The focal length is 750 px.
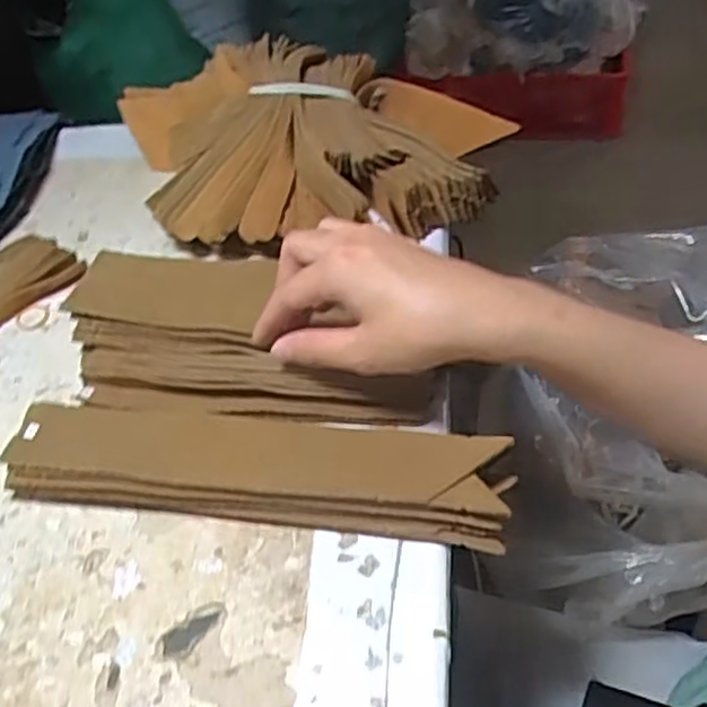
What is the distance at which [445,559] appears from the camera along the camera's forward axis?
34.7 cm

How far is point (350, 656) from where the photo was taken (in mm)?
319

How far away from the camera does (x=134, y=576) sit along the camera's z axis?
35.5 cm

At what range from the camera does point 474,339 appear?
1.110ft

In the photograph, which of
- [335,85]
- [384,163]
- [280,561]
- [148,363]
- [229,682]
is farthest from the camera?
[335,85]

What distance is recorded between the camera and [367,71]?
0.532 meters

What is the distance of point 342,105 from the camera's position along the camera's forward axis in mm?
511

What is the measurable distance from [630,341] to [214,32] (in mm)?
2101

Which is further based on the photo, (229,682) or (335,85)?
(335,85)

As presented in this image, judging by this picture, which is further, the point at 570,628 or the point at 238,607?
the point at 570,628

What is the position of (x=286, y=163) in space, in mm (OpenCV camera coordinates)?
(-43, -121, 477)

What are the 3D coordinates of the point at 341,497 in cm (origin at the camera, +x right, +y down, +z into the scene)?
(-0.5, 6.6, 34.6)

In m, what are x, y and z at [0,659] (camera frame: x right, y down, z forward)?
(-0.157, 0.136, 0.335)

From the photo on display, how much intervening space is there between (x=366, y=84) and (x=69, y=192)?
0.777 ft

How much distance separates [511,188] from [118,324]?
5.028ft

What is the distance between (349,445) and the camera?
0.360 meters

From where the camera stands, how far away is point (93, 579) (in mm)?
356

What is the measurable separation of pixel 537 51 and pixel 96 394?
175.0 cm

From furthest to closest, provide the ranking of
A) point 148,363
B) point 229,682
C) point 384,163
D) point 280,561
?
point 384,163, point 148,363, point 280,561, point 229,682

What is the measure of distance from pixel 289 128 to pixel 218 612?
0.994ft

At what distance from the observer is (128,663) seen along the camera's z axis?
0.328 meters

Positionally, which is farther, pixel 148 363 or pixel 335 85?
pixel 335 85

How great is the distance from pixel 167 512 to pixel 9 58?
169.9 cm
